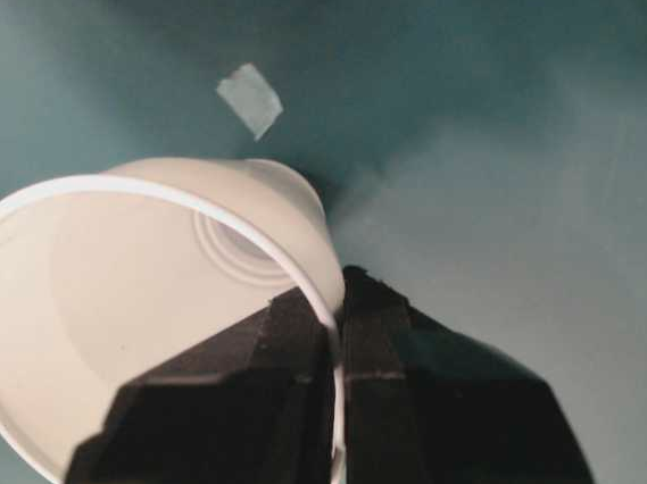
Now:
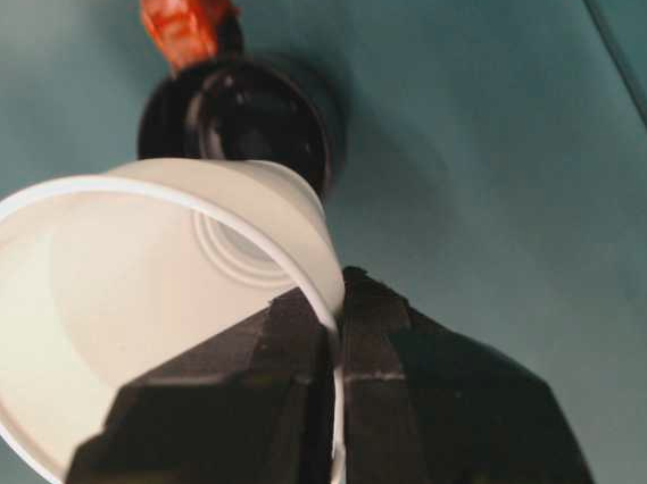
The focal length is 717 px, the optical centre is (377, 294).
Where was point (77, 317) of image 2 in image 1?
moved
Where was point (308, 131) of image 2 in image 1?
out of view
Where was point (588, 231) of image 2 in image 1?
out of view
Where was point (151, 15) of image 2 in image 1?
out of view
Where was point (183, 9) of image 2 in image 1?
out of view
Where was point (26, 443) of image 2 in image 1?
moved
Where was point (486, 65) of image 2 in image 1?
out of view
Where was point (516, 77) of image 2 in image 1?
out of view
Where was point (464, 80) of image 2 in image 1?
out of view
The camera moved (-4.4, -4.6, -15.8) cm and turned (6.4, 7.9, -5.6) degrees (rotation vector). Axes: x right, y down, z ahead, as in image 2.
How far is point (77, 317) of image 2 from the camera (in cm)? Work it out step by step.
Match in image 1: it moved, so can't triangulate
Estimated depth ≈ 14.4 cm
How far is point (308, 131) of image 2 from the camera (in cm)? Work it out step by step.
Match in image 1: out of view, so can't triangulate
Estimated depth ≈ 30.8 cm
